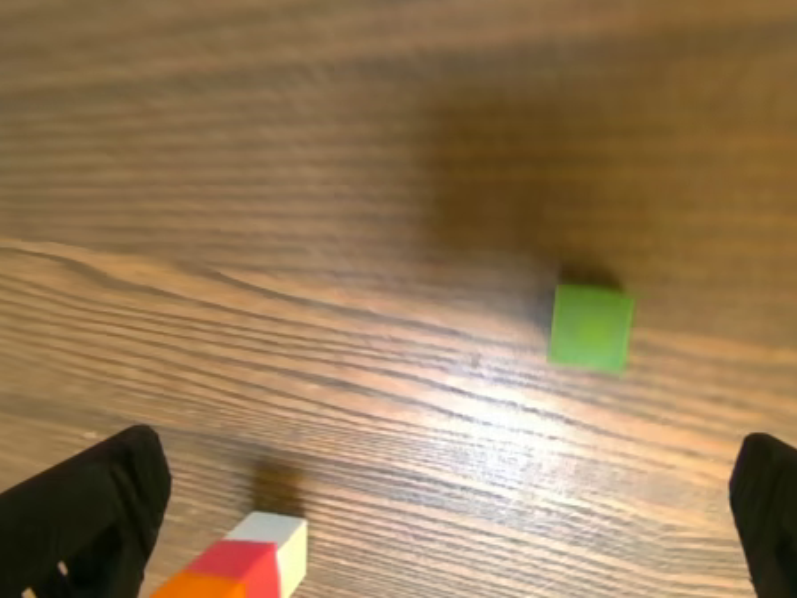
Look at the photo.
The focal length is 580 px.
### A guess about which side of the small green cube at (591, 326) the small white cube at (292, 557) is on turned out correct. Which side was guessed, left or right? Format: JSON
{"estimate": "left"}

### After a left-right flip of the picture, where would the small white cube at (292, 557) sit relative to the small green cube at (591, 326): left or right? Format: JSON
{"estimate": "right"}

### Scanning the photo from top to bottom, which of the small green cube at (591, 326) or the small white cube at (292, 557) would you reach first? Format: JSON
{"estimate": "the small green cube"}

